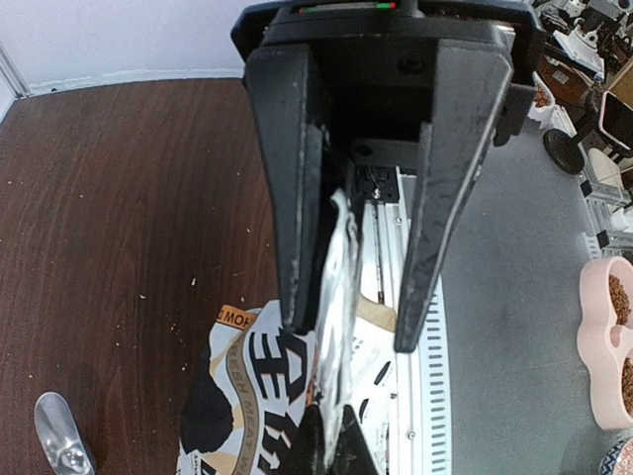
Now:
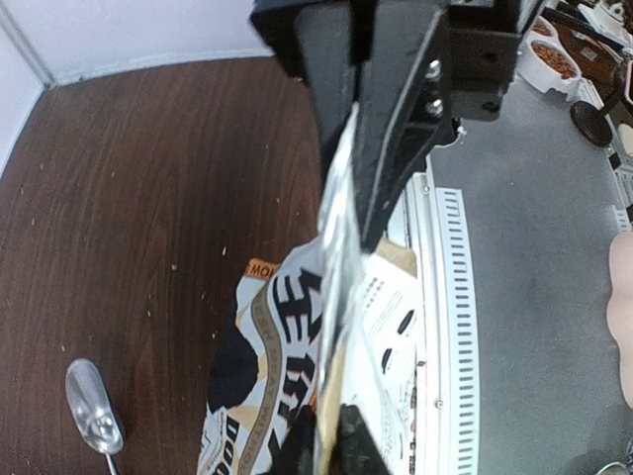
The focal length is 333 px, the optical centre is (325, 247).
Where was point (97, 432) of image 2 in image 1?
[67, 464]
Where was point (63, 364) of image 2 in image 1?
[31, 393]
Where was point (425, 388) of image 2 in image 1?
[397, 419]
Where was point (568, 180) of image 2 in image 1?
[539, 209]
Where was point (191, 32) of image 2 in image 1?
[166, 48]
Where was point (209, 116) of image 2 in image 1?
[180, 138]
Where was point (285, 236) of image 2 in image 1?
[255, 268]
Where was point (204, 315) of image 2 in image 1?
[173, 347]
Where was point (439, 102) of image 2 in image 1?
moved
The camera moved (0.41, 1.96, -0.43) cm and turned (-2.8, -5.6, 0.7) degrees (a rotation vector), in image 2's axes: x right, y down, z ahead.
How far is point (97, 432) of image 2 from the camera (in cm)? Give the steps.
Match in image 1: (67, 464)
Lens distortion: too large to triangulate
Depth by eye ≈ 28.6 cm
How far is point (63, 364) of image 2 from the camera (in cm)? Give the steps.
Match in image 1: (31, 393)
Lens distortion: too large to triangulate
Depth by eye ≈ 33.5 cm
